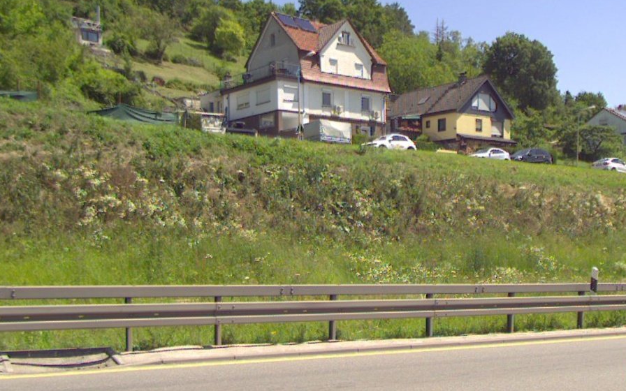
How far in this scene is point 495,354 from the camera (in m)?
9.81

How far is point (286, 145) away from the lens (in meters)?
30.8

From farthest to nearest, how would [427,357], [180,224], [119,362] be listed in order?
1. [180,224]
2. [427,357]
3. [119,362]

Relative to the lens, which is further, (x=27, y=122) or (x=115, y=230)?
(x=27, y=122)

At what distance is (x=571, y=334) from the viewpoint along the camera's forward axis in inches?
477

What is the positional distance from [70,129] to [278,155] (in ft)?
26.9

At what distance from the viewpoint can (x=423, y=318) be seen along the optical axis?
12094mm

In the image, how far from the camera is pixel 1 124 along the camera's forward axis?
23018 mm

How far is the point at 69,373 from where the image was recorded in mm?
7698

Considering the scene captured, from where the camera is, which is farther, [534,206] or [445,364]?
[534,206]

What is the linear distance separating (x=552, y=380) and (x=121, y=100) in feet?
137

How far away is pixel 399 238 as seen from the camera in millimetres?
26390

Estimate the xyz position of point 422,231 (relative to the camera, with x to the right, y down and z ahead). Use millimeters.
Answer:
(4602, 1453, 28929)

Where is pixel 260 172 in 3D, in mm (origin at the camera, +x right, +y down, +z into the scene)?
(-2030, -862, 26955)

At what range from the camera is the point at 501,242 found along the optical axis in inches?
1105

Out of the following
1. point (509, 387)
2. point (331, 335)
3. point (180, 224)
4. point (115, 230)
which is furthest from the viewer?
point (180, 224)

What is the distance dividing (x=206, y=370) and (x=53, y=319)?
218 cm

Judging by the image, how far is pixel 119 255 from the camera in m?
18.5

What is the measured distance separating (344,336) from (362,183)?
1857cm

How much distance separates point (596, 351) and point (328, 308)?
4.17 metres

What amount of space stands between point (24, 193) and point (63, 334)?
11.8 m

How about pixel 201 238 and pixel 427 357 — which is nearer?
pixel 427 357

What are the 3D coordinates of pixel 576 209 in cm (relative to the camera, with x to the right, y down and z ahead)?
(1556, 79, 4041)
